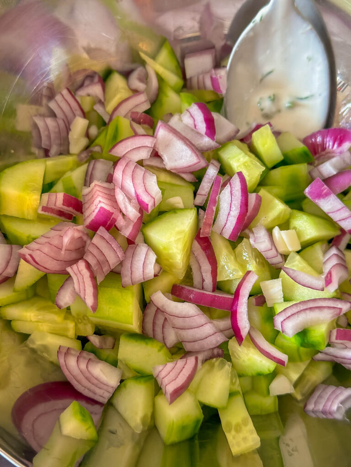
> What distance separates the sliced red onion located at column 47, row 410 from the camera in m?
0.193 m
> Would you say pixel column 348, row 57 or the white onion piece located at column 188, row 327 is farther from the camera?
Pixel column 348, row 57
> Could you estimate how far pixel column 75, row 389 is from the camera in m?
0.200 m
> How far is the green cucumber piece located at column 172, row 238 from me, looking through this camera in m?
0.204 m
> how far is pixel column 185, row 186 from the sliced red onion located at column 47, row 410 in real life
In m, please.
0.103 m
> i need the depth for pixel column 185, row 186
In m, please.
0.227 m
